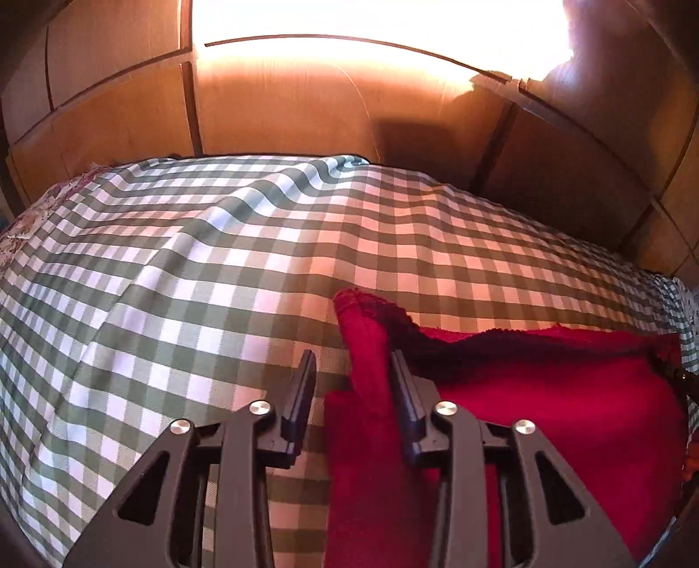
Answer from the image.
i need the depth for the spot at column 254, row 405
[A] 27 centimeters [B] 8 centimeters [C] 4 centimeters [D] 14 centimeters
Answer: [B] 8 centimeters
depth check: the spot at column 294, row 356 beyond the spot at column 500, row 116?
[A] Yes [B] No
Answer: [B] No
Looking at this photo, what's the depth of the spot at column 132, row 392?
[A] 17 centimeters [B] 7 centimeters [C] 11 centimeters [D] 25 centimeters
Answer: [C] 11 centimeters
